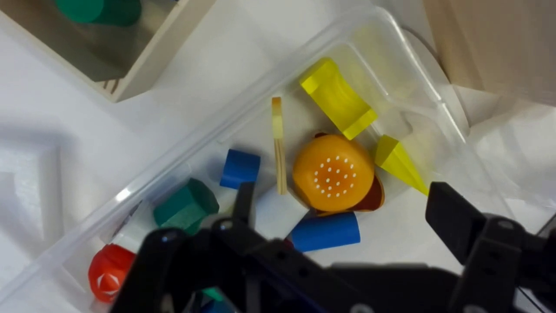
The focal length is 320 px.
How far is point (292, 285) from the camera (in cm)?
8.0
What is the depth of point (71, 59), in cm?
20.9
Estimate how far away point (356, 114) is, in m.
0.256
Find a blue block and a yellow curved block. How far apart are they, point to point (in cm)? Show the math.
Blue block: pixel (242, 165), depth: about 26.9 cm
Yellow curved block: pixel (348, 111), depth: about 26.1 cm
Offset in the image plane: about 9.9 cm
Depth offset = 26.9 - 26.1 = 0.8 cm
Straight-line distance = sqrt(offset in the image plane^2 + depth offset^2) = sqrt(9.9^2 + 0.8^2) = 9.9 cm
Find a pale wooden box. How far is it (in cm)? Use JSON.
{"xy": [116, 57], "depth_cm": 25.8}
